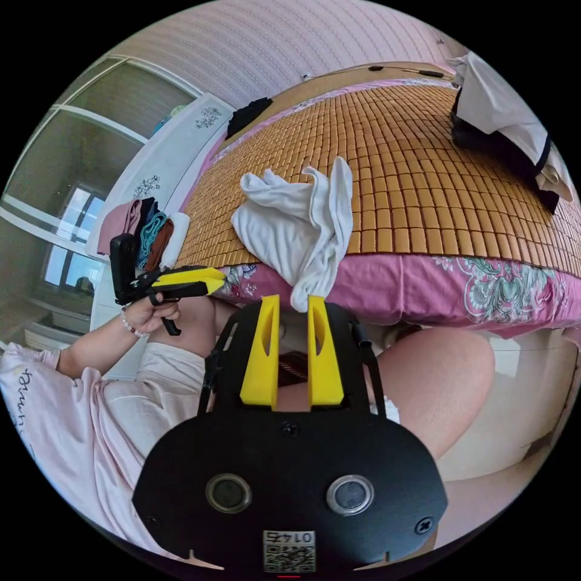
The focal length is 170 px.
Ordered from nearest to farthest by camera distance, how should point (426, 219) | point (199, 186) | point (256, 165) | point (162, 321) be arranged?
point (426, 219)
point (162, 321)
point (256, 165)
point (199, 186)

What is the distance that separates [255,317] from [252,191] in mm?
300

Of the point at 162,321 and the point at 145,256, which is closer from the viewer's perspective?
the point at 162,321

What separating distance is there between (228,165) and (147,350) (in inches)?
31.43

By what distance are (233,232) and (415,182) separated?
39.6 cm

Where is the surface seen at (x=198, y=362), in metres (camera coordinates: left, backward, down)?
(0.212, -0.337, 0.149)

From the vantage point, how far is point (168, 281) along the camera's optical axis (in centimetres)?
20.1

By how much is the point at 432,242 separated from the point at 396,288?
0.08 m

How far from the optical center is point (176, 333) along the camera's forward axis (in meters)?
0.28

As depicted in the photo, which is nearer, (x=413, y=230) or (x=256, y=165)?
(x=413, y=230)

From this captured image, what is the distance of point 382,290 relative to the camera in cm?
20.3

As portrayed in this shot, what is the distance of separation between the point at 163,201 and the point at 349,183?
1.15 metres

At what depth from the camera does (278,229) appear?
0.956 feet

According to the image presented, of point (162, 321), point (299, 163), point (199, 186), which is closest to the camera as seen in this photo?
point (162, 321)

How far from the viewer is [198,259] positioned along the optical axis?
47.7cm

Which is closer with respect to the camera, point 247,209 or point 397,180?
point 397,180

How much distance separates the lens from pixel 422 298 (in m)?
0.17

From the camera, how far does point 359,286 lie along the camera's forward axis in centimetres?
21.9

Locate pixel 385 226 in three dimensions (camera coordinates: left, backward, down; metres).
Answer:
(-0.126, -0.199, -0.095)

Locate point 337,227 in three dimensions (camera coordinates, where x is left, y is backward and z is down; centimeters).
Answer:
(-6.1, -21.3, -9.4)

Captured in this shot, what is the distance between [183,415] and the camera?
0.722 ft

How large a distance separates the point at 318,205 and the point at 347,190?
52 millimetres

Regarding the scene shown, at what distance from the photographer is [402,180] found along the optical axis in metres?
0.19
